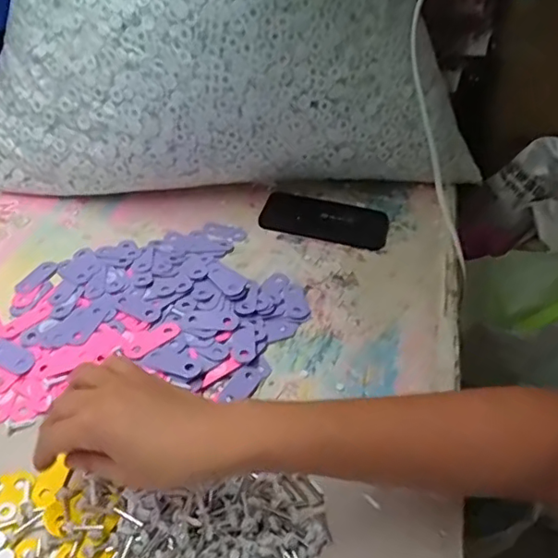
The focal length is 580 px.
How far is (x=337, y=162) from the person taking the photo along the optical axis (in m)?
0.750

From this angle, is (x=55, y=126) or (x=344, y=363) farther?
(x=55, y=126)

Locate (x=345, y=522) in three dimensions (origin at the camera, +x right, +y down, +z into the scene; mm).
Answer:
(53, 197, 472)

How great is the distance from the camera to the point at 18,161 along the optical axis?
748 mm

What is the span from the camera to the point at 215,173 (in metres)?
0.739

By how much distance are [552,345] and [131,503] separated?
60.8cm

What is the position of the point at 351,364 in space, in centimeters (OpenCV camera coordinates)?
(7.4, 8.8, 59.9)

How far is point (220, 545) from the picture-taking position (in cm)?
44.3

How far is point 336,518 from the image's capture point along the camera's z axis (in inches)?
18.66

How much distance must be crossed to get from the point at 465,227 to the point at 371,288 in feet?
1.990

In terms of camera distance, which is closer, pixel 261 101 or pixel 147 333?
pixel 147 333

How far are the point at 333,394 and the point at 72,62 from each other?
477mm

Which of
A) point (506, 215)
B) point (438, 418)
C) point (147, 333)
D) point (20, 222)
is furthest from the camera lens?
point (506, 215)

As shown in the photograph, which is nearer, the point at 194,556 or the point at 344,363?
the point at 194,556

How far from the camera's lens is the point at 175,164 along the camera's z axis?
0.717 metres

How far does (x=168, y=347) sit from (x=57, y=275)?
185mm

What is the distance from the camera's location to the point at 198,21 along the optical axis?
61.4cm

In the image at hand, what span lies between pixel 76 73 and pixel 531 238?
88.0 centimetres

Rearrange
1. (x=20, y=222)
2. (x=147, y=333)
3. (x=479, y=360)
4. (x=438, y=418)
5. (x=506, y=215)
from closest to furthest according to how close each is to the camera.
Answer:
(x=438, y=418), (x=147, y=333), (x=20, y=222), (x=479, y=360), (x=506, y=215)

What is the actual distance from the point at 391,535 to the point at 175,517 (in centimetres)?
17.2

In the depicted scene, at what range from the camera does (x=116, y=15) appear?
25.11 inches

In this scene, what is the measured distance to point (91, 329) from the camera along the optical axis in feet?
1.973

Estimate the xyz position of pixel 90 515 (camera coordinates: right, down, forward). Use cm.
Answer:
(-14.7, 18.5, 45.6)
